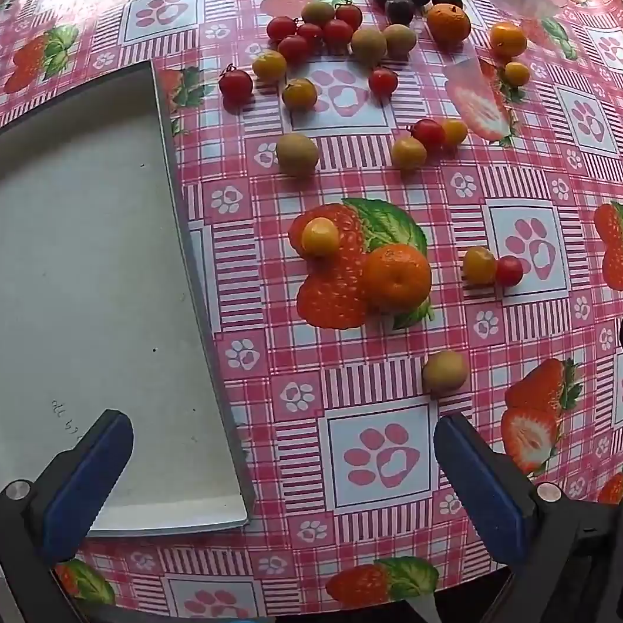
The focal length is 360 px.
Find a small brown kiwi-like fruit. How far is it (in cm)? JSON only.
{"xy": [295, 152], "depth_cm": 19.9}
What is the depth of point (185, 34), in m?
0.226
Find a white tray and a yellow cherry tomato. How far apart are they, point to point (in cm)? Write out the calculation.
White tray: pixel (73, 312), depth ≈ 21.5 cm
Yellow cherry tomato: pixel (322, 235), depth ≈ 20.0 cm
Difference in the image plane ≈ 16.8 cm
Depth difference = 21.5 - 20.0 = 1.5 cm
Straight-line distance = sqrt(difference in the image plane^2 + depth difference^2) = sqrt(16.8^2 + 1.5^2) = 16.9 cm
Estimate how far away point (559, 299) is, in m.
0.211
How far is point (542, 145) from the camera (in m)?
0.217
